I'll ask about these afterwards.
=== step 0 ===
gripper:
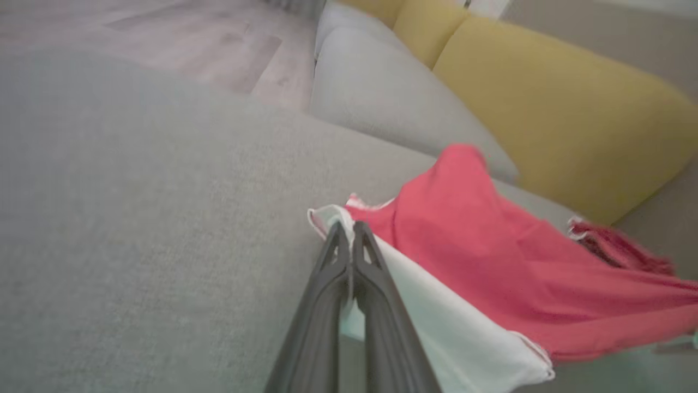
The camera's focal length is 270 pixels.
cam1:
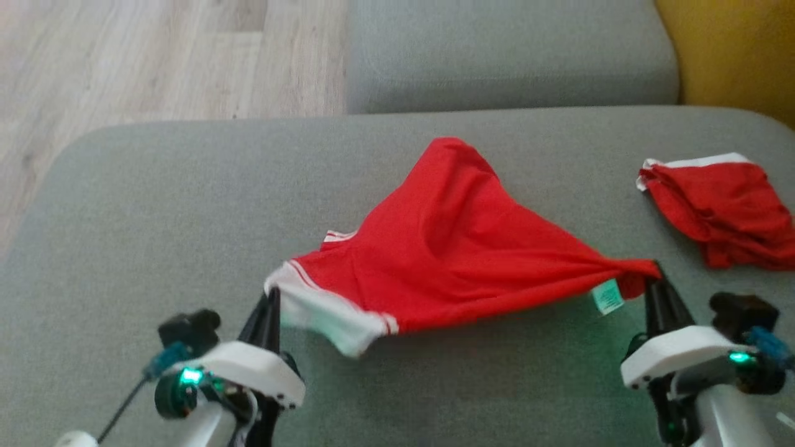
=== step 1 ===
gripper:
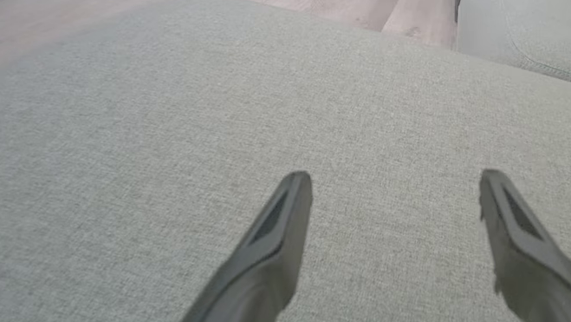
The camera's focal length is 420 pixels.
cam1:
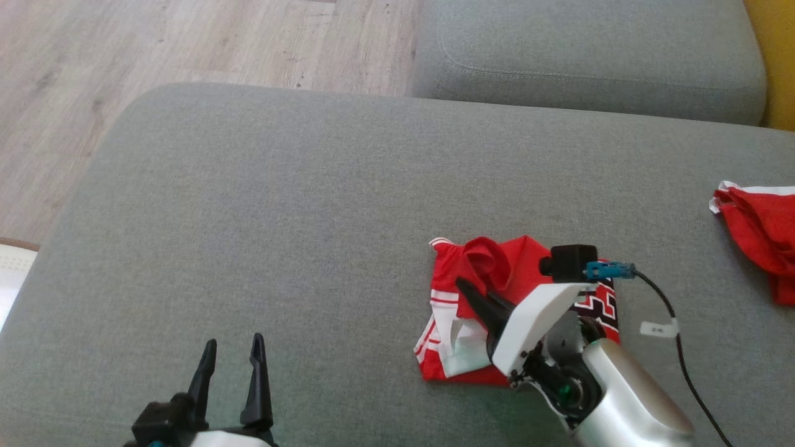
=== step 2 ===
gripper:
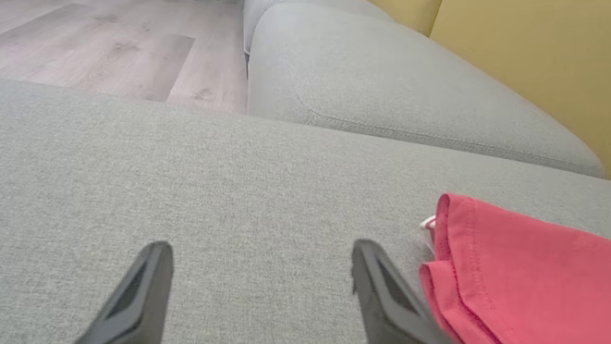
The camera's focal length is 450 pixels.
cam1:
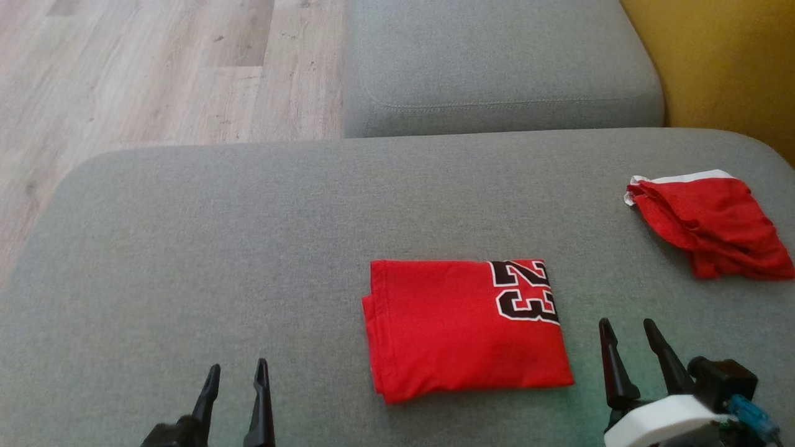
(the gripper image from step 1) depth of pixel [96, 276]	8.0 inches
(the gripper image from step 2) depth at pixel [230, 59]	83.3 inches
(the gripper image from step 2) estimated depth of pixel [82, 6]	95.3 inches
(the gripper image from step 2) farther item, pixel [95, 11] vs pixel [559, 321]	Pixel [95, 11]
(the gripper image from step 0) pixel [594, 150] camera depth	24.3 inches
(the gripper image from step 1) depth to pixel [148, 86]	12.6 inches
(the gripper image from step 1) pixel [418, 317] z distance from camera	7.2 inches
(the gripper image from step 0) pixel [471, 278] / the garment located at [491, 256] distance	0.9 inches
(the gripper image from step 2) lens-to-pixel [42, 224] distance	9.5 inches
